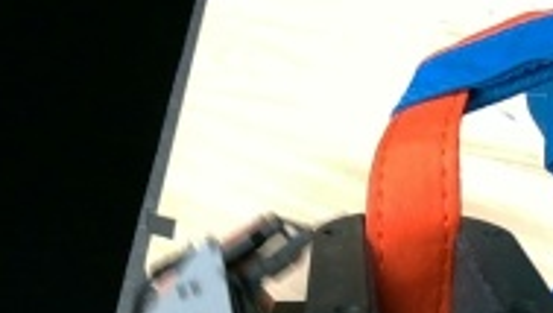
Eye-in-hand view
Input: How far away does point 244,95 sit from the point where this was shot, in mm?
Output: Somewhere near 616 millimetres.
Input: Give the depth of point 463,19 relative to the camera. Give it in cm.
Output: That's 46.2 centimetres.
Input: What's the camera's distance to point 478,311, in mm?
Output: I'd say 79 millimetres.
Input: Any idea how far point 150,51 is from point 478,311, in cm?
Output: That's roughly 142.0 centimetres.
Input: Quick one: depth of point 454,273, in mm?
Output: It's 94 millimetres away.
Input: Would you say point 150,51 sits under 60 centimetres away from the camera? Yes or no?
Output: No
